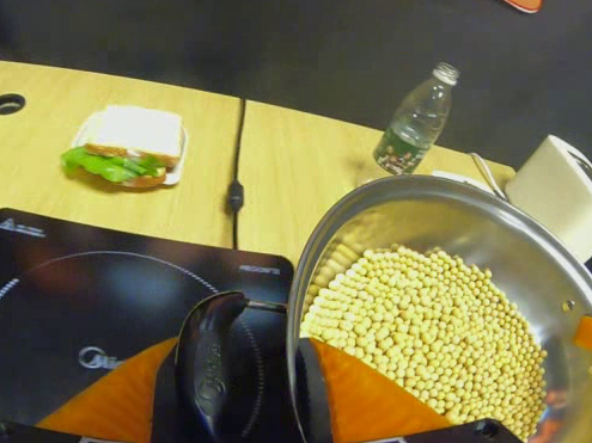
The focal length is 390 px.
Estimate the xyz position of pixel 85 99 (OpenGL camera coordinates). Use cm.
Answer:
(-31.4, 20.4, -48.3)

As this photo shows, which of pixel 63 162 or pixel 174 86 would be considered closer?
pixel 63 162

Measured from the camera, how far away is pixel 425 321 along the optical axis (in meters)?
0.233

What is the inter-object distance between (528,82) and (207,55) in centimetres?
66.1

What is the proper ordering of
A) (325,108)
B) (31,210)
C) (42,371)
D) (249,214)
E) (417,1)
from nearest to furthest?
(42,371), (31,210), (249,214), (417,1), (325,108)

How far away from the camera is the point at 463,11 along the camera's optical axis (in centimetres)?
54.6

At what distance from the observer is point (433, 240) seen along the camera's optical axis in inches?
10.75

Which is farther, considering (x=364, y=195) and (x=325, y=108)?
(x=325, y=108)

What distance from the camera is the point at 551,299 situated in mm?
258

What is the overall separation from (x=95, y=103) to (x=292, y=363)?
53.1 cm

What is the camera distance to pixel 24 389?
176mm

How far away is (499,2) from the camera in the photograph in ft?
1.708

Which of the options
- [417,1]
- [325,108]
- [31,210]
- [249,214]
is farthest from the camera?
[325,108]

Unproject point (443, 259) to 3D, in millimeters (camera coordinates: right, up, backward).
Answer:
(112, -35, -275)

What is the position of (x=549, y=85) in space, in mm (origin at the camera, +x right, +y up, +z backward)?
(570, 307, -653)

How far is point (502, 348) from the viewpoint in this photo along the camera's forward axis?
237 millimetres

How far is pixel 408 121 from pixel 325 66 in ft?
0.902

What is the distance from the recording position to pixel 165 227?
0.376 metres

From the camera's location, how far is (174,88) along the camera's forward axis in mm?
584

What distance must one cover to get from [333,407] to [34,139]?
0.479 metres

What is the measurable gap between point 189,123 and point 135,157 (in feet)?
0.540

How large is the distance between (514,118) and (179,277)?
80.0 cm

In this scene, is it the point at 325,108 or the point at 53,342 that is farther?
the point at 325,108
